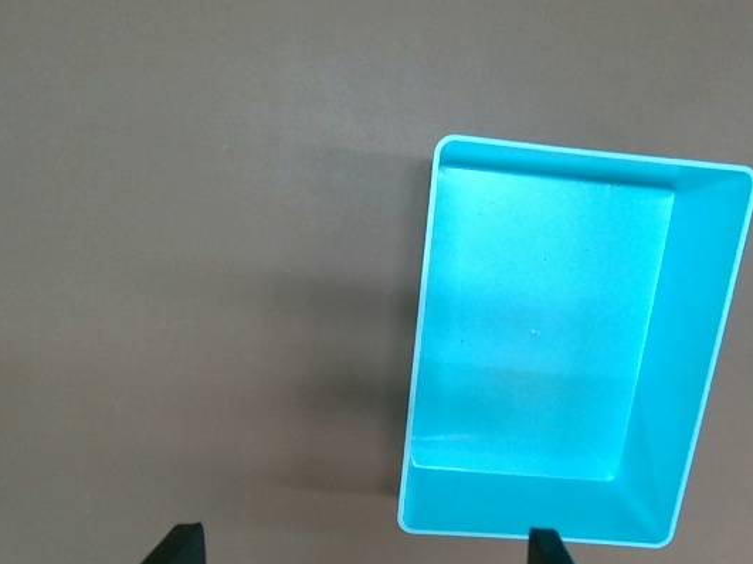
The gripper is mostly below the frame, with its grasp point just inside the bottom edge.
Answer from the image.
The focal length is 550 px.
- left/right shift for the blue box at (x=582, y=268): Right: 0.178 m
- the blue box approach-axis distance ahead of gripper: 0.362 m
